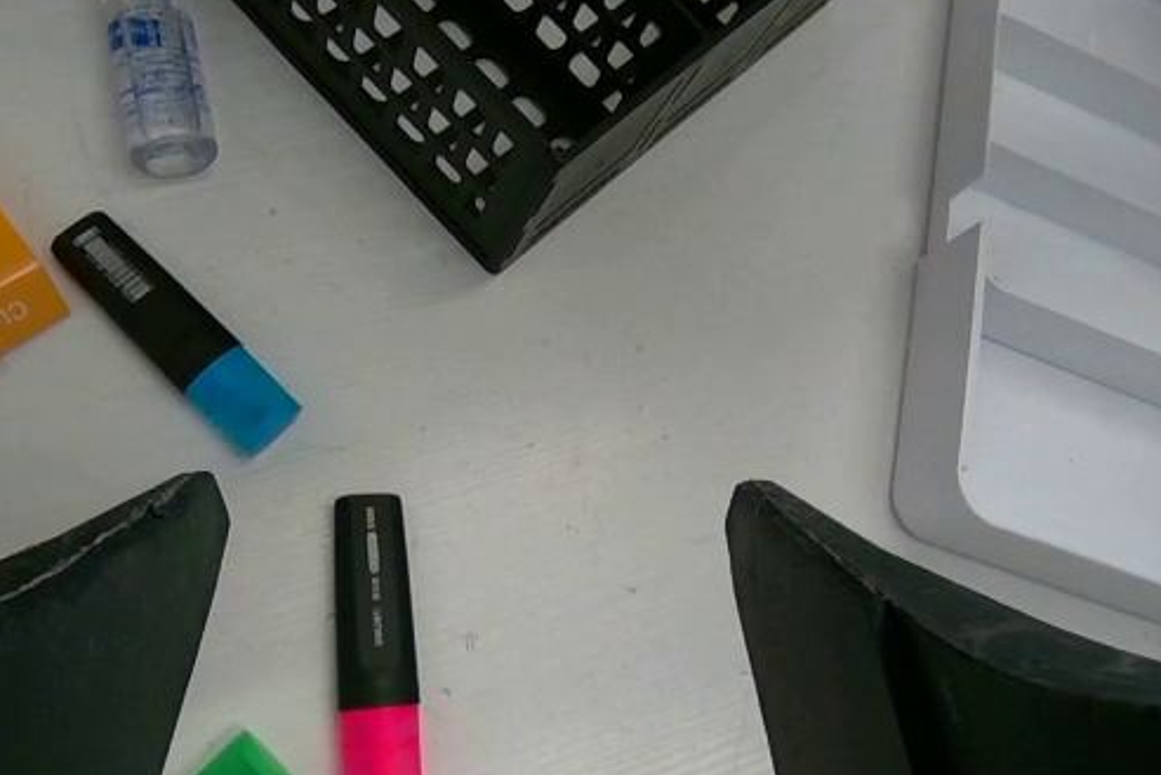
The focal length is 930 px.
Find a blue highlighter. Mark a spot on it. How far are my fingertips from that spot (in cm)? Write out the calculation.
Where the fingertips would meet: pixel (471, 499), depth ~ 14.9 cm
Blue highlighter: pixel (210, 368), depth ~ 32.1 cm
Ahead = object depth - fingertip depth = 32.1 - 14.9 = 17.2 cm
Right of the fingertips ~ -9.7 cm
Down from the fingertips ~ -2.6 cm
Distance = sqrt(ahead**2 + right**2 + down**2) = sqrt(17.2**2 + (-9.7)**2 + (-2.6)**2) = 19.9 cm
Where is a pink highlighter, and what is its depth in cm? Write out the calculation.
Location: (373, 599)
Edge pixels: (338, 654), (415, 651)
Size in pixels = sqrt((415 - 338)**2 + (654 - 651)**2) = 77 px
Physical size ~ 2.6 cm
Depth = focal length * physical size / size in pixels = 930 * 2.6 / 77 = 31.4 cm
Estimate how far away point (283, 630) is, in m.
0.318
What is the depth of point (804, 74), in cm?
45.5
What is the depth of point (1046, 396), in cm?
43.2
